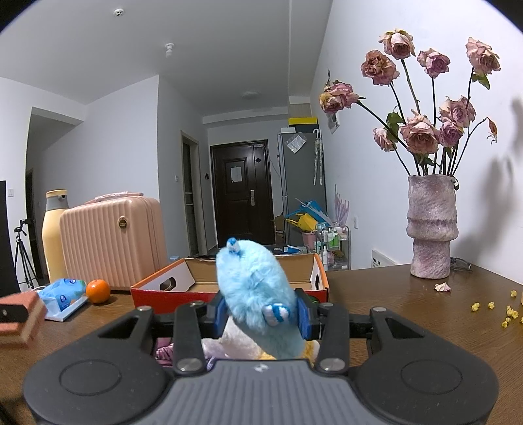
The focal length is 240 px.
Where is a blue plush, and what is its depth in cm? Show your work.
Location: (255, 294)
Endpoints: (231, 316), (289, 284)
Span in pixels = √((289 - 231)² + (316 - 284)²) = 66 px
Physical span ≈ 3.3 cm
Distance = focal length × physical span / span in pixels = 240 × 3.3 / 66 = 12.0 cm
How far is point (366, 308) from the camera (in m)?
0.389
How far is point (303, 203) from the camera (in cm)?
297.3
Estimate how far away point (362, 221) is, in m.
1.644
